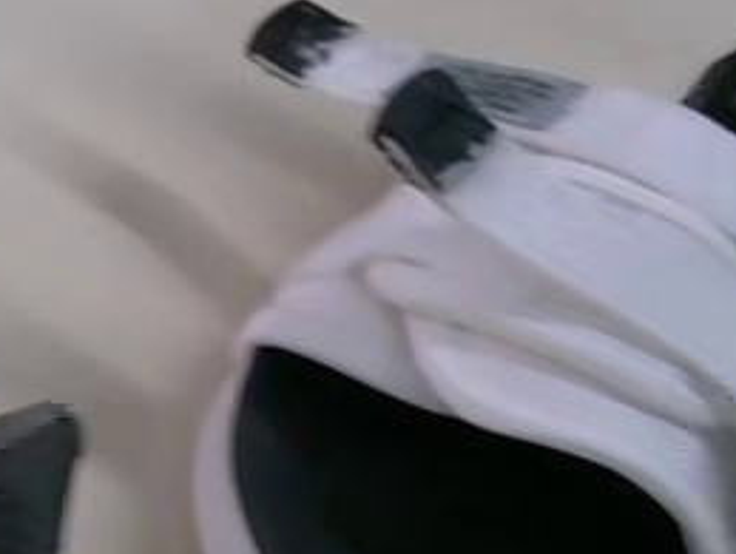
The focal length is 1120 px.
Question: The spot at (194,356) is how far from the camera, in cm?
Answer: 23.3 centimetres

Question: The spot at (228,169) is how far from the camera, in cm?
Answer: 29.7 centimetres

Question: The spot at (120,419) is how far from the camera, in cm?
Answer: 21.1 centimetres

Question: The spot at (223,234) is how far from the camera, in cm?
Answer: 27.4 centimetres

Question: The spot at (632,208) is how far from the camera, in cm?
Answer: 20.8 centimetres

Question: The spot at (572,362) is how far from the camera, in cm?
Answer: 18.5 centimetres

